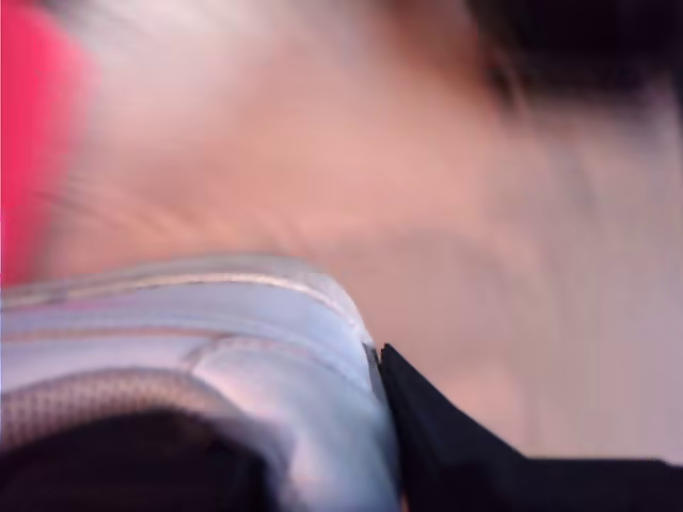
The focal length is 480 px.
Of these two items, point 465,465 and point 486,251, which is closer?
point 465,465

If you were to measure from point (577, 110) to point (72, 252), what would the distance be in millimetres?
355

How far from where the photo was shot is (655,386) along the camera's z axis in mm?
315

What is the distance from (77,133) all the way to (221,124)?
9.6 cm

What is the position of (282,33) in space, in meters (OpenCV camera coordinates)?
(-0.046, -0.156, 0.342)

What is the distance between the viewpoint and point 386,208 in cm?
32.8

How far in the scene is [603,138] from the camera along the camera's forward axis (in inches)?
13.30

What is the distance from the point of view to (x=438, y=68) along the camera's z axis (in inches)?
13.44

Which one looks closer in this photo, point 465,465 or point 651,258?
point 465,465

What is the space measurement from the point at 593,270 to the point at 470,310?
8.8 centimetres

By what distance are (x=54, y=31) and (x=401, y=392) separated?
1.208 feet

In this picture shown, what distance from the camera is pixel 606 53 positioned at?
0.329m

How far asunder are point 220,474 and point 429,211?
0.287 metres

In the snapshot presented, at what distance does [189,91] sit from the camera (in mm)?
335

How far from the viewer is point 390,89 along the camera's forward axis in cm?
33.9

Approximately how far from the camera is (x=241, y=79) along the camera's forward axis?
33.7 cm

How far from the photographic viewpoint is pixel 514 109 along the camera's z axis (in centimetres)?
33.9

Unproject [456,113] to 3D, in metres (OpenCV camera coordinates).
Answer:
(0.075, -0.099, 0.338)

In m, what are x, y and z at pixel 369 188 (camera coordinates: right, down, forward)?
(0.015, -0.046, 0.329)

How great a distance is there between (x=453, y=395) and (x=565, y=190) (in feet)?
0.519

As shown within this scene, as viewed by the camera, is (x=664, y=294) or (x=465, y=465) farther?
(x=664, y=294)
